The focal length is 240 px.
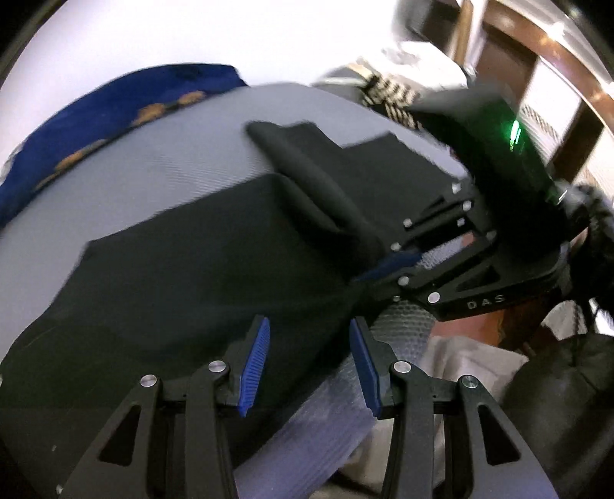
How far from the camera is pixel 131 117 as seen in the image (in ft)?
1.02

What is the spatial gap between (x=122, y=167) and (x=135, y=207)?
0.362 ft

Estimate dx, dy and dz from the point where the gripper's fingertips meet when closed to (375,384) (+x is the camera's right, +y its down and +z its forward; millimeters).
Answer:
(24, 6, -62)

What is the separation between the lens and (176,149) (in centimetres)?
34.0

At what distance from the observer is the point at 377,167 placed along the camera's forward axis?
342 millimetres

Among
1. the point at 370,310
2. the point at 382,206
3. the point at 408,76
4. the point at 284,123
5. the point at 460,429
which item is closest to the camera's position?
the point at 460,429

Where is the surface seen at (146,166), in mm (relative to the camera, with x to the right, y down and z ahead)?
(-262, -159, 310)

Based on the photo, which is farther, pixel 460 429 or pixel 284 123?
pixel 284 123

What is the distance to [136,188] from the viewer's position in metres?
0.29

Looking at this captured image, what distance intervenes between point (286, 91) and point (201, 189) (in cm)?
42.7

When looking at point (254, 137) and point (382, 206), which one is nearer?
point (382, 206)

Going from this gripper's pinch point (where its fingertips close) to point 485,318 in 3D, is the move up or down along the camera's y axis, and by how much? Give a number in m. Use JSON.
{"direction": "down", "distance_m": 0.252}

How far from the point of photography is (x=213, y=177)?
317 millimetres

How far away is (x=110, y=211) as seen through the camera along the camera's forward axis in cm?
25.8

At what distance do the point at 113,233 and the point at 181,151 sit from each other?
0.18 metres

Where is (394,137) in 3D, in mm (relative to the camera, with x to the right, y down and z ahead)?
(193, -263, 434)

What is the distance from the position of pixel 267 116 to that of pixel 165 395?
514 mm

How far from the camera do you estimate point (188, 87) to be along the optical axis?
0.37 metres

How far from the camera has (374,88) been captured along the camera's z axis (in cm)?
67.1

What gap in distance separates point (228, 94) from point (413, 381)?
0.64m

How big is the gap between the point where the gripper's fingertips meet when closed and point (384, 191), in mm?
243

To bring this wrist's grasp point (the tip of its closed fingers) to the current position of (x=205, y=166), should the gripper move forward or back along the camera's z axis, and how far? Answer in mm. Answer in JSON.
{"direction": "forward", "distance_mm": 200}

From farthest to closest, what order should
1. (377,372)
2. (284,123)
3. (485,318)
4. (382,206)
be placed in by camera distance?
(485,318) > (284,123) > (382,206) > (377,372)

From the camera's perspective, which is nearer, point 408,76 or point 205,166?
point 205,166

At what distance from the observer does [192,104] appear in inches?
16.20

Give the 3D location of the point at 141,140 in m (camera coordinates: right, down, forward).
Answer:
(-0.309, -0.230, 0.333)

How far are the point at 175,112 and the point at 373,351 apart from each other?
22.07 inches
